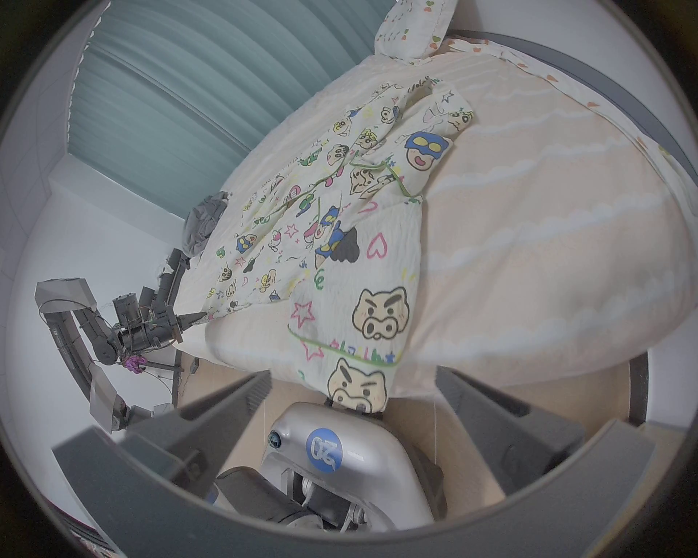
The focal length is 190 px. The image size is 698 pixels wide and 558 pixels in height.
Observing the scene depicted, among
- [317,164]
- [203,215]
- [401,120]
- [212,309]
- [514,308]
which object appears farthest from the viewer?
[203,215]

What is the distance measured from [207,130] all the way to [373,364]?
2150 mm

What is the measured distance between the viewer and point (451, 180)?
0.165 meters

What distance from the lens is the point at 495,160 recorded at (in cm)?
14.3

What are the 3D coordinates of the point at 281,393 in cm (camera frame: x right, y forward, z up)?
(-32.0, 78.8, -54.7)

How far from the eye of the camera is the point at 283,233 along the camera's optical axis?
0.302 meters

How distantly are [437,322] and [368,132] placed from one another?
29.2 cm

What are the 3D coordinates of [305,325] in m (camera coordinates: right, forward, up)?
(-0.040, 0.170, -0.043)

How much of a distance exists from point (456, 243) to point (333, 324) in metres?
0.126

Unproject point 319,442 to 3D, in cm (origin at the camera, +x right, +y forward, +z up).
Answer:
(-6.1, 31.9, -34.6)

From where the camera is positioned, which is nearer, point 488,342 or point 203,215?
point 488,342

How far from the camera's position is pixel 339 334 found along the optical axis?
15.5 centimetres

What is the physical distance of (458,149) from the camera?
172 millimetres

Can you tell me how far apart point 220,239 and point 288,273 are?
563 millimetres

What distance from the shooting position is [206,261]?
0.661m

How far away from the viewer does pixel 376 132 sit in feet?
0.812

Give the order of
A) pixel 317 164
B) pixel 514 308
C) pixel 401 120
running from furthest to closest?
pixel 317 164 > pixel 401 120 > pixel 514 308

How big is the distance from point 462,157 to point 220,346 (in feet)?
1.708

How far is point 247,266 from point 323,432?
0.380 metres

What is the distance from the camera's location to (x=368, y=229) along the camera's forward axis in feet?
0.525

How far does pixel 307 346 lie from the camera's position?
16.2 centimetres
